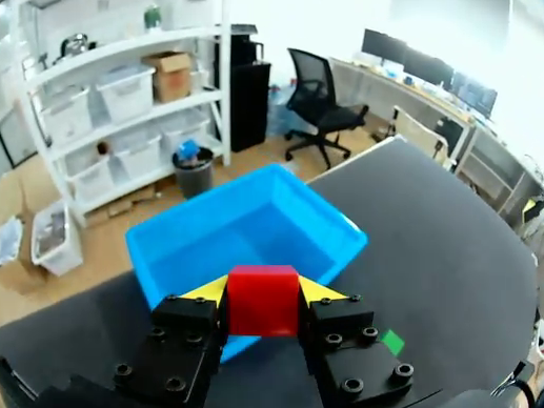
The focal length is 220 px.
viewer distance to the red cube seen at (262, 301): 10 cm.
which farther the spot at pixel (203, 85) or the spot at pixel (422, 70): The spot at pixel (422, 70).
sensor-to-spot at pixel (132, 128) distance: 113 cm.
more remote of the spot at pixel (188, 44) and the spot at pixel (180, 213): The spot at pixel (188, 44).
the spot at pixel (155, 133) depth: 116 cm.
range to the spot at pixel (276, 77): 189 cm.
